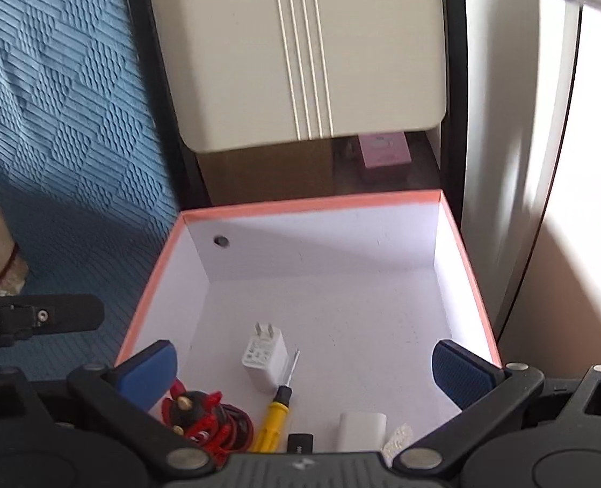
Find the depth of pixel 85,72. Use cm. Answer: 39.3
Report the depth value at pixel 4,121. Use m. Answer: 0.436
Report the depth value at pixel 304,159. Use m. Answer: 1.118
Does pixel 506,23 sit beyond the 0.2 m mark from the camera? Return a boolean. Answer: True
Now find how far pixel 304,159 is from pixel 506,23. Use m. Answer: 0.731
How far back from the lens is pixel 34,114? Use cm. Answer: 42.9
